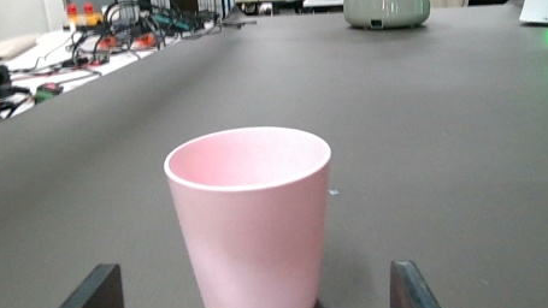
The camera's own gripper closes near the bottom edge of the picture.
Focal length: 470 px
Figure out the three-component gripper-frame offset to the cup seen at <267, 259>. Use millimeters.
Right by 1 millimetre, up by 1 millimetre, forward by 32 millimetres
